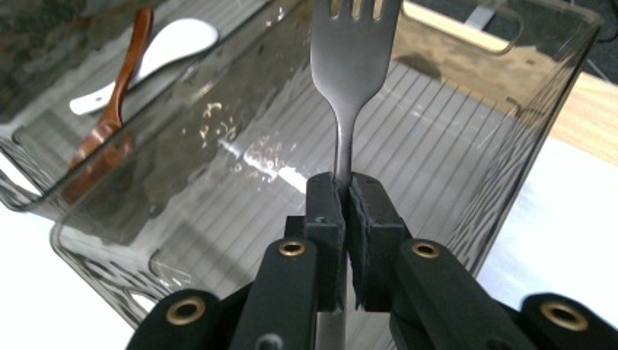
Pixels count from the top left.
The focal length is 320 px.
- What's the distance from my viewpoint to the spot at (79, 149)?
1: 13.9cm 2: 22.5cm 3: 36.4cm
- 2: 22.5cm
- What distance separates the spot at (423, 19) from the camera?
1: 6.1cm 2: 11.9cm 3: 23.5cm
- 3: 23.5cm
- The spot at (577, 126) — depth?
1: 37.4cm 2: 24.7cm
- 2: 24.7cm
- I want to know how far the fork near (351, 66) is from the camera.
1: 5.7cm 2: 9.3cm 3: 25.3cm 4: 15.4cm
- 2: 9.3cm
